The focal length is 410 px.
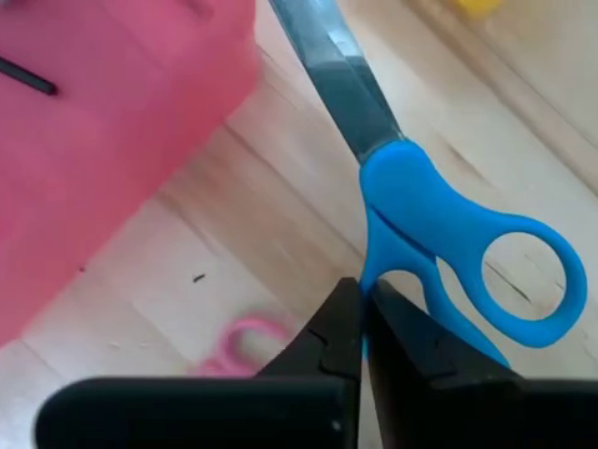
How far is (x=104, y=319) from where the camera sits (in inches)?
6.66

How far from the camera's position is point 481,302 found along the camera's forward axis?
3.76 inches

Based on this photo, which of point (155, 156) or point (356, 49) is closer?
point (356, 49)

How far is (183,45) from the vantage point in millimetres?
157

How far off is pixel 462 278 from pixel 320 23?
6.9 cm

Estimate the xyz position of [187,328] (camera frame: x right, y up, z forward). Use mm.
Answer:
(-44, -42, 165)

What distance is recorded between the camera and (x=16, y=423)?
0.176 meters

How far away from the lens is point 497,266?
0.490 ft

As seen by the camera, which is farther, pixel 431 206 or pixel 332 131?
pixel 332 131

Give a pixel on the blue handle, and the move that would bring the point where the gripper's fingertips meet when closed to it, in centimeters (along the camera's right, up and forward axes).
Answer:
(404, 187), offset (0.7, 2.8, -1.4)

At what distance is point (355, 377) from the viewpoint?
6.2 cm

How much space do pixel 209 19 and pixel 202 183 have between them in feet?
0.204

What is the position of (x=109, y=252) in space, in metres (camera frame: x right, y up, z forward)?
(-0.076, -0.011, 0.167)

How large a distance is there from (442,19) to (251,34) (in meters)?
0.072

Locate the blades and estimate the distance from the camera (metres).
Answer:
(338, 69), 0.093 metres

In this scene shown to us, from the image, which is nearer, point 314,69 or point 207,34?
point 314,69

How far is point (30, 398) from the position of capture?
0.175 metres

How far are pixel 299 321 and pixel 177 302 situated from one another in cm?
4.9

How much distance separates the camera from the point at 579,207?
144mm
